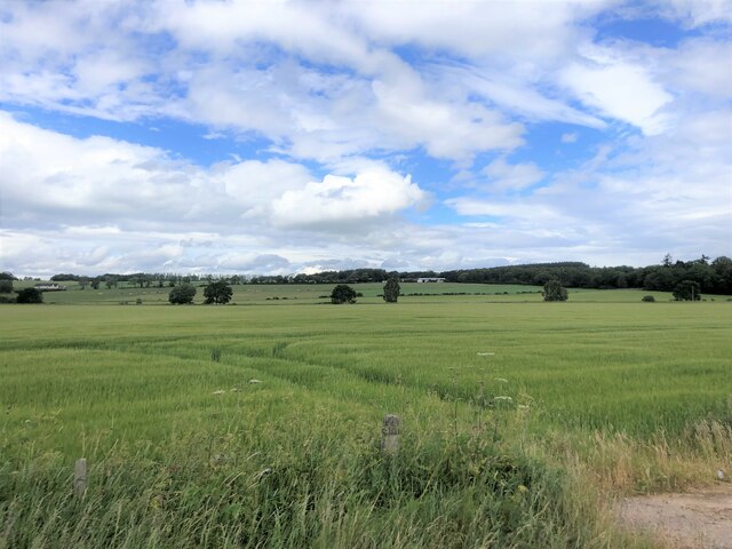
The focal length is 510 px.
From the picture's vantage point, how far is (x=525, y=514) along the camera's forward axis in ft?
16.5

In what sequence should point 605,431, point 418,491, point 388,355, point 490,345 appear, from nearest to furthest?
point 418,491 → point 605,431 → point 388,355 → point 490,345

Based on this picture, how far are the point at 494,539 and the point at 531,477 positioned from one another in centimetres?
128

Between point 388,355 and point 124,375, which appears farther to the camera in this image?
point 388,355

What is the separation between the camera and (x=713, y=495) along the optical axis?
23.0ft

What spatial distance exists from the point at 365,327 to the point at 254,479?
121 ft

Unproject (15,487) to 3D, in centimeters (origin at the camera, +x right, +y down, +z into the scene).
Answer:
(-345, 210, 503)

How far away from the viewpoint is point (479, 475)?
19.1ft

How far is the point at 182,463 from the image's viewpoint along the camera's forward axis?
5.50 metres

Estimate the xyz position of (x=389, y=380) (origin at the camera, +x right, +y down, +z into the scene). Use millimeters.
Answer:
(760, 3428, 16531)

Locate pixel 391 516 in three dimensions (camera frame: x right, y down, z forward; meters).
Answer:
(0.25, 2.34, 4.93)

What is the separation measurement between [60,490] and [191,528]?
1.48 meters

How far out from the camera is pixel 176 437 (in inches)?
262

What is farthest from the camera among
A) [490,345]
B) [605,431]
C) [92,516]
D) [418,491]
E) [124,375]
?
[490,345]

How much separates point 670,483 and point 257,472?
593 centimetres

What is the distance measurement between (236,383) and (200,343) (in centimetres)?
1459

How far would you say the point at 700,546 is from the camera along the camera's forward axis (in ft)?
17.8

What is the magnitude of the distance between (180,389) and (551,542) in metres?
11.5

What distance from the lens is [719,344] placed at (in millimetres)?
26281

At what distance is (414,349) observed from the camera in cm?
2483

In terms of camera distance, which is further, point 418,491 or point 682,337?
point 682,337

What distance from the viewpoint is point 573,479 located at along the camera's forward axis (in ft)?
19.5

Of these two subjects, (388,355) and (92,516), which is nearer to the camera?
(92,516)
